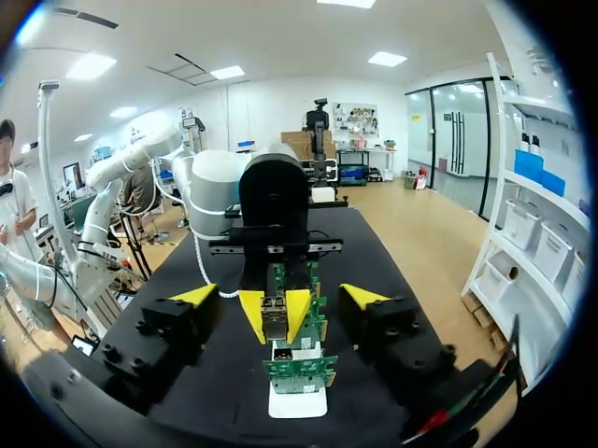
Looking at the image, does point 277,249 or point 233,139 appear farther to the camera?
point 233,139

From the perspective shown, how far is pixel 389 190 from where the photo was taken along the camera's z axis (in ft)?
11.184

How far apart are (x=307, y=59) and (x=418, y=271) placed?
3856 mm

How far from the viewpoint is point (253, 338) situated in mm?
303

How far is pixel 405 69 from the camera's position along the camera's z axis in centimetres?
270.0

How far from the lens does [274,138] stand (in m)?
4.058

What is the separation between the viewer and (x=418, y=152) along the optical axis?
3754 mm

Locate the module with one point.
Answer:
(275, 318)

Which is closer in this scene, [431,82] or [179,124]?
[431,82]

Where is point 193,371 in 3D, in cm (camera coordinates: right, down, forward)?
(-15.5, 25.6, 22.6)

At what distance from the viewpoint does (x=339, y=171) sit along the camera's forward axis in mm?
3898

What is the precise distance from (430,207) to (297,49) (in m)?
3.461

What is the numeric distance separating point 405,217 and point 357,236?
2.240m

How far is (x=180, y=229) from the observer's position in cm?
264.9

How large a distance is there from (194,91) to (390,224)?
494.2 cm

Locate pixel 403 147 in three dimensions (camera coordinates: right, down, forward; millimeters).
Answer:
(2848, -1718, 4023)

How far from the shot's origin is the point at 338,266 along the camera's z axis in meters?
0.480

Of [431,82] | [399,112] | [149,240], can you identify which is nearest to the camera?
[149,240]
